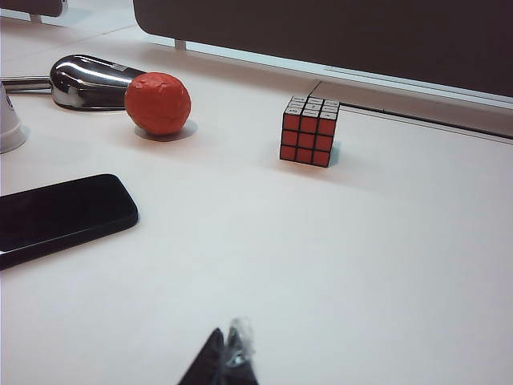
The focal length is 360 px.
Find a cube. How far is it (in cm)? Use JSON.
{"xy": [310, 116], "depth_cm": 38.7}
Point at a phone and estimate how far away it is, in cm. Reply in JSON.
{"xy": [52, 218], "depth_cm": 29.9}
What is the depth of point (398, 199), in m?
0.373
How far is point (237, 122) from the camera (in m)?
0.500
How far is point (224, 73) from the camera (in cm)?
66.4
